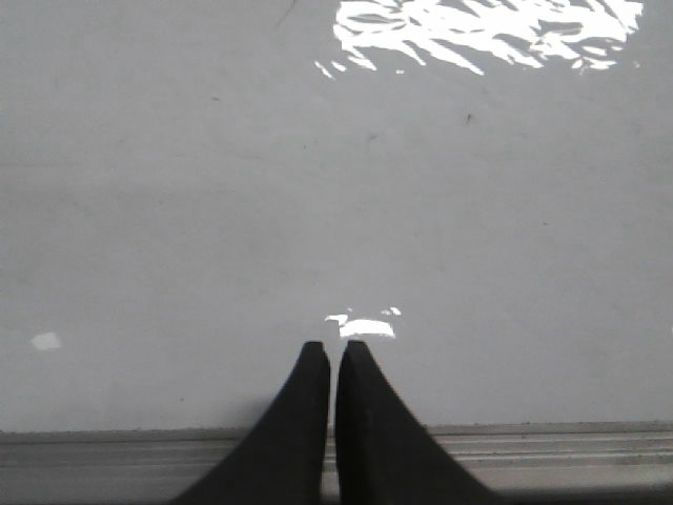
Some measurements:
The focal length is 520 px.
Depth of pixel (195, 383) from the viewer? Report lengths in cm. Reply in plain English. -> Pixel (195, 383) lies at roughly 15 centimeters from the camera.
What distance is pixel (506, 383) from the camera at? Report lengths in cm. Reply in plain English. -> Pixel (506, 383) lies at roughly 16 centimeters from the camera.
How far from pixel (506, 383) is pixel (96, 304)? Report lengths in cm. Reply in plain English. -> A straight line from pixel (96, 304) to pixel (506, 383) would be 13 centimeters long.
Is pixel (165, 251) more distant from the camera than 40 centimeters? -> no
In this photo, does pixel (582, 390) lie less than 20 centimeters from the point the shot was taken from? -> yes
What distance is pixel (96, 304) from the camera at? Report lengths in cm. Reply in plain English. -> Pixel (96, 304) sits 15 centimeters from the camera.
